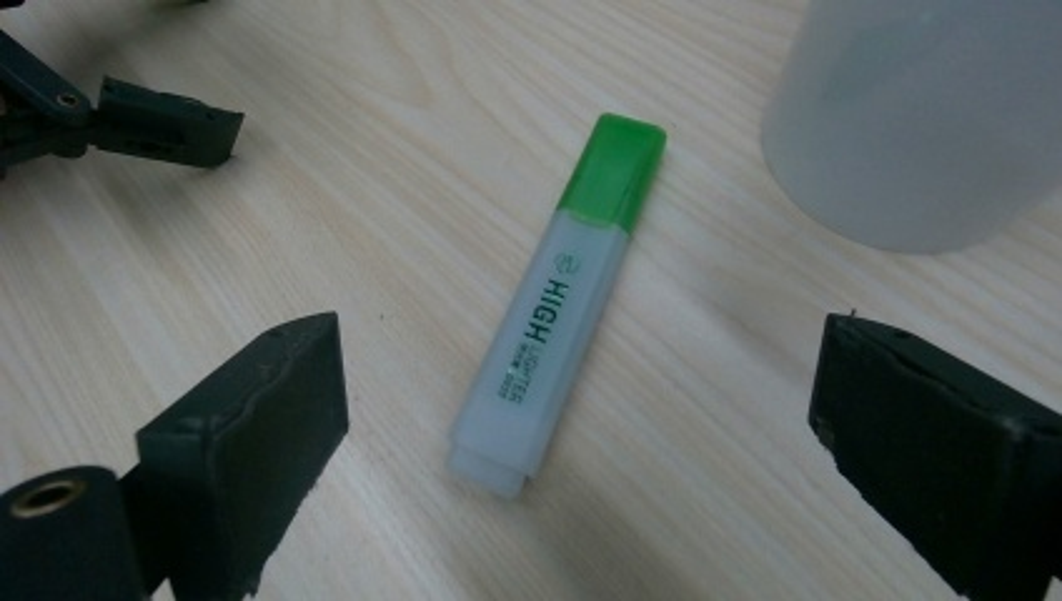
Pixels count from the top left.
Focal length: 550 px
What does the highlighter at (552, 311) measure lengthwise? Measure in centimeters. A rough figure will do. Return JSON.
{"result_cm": 12}
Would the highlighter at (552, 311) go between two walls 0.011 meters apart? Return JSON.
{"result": false}
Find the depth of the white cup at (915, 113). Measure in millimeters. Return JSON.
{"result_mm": 123}
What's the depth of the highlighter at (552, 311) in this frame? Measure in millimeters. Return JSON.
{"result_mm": 153}
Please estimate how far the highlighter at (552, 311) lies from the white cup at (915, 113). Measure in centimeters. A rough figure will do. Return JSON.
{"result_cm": 10}
